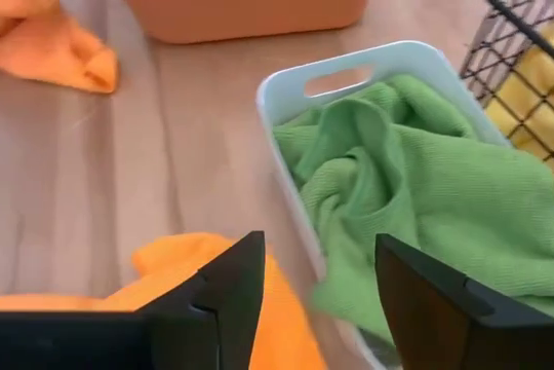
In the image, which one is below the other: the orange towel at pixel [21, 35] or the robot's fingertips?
the robot's fingertips
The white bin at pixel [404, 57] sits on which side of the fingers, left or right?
right
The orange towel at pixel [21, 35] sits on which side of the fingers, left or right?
left
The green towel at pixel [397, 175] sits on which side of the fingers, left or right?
right
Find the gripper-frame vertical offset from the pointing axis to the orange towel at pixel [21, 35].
7.9 cm up
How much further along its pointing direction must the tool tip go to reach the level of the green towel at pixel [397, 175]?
7.7 cm
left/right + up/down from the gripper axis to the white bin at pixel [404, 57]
7.1 cm right, then 5.9 cm up
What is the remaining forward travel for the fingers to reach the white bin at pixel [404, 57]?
16.3 cm
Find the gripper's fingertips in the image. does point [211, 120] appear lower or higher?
higher
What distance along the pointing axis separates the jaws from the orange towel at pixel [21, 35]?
23.2 cm
